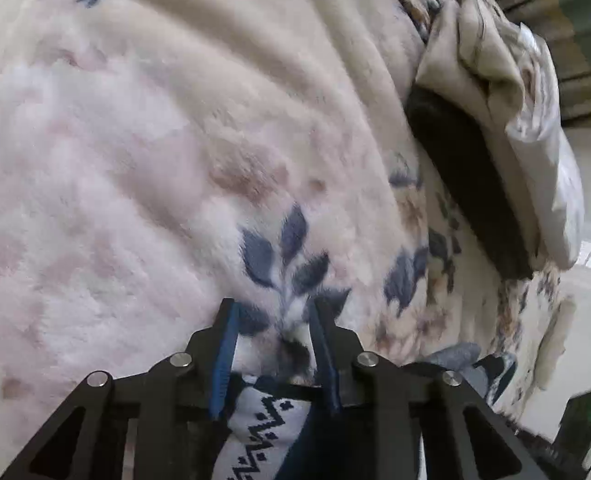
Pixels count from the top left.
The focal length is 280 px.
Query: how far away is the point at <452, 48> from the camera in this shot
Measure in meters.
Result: The point at <452, 48> sits about 0.150 m away.
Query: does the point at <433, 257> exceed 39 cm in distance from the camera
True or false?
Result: false
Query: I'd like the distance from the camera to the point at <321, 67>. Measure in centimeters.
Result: 13.6 cm, roughly.
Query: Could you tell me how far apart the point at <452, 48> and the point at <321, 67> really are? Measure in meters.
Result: Estimated: 0.115 m.
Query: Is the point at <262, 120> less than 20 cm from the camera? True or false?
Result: true
